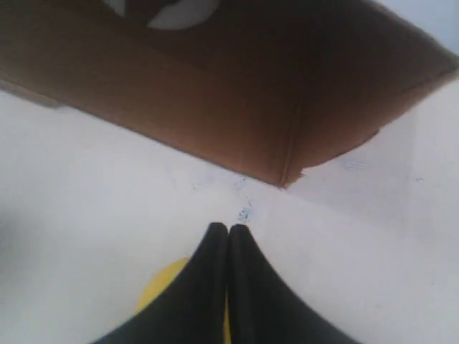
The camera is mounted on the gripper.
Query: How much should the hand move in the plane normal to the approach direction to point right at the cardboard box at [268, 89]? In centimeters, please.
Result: 2.7 centimeters to the right and 3.4 centimeters up
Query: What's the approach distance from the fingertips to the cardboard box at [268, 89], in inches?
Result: approximately 4.6 inches
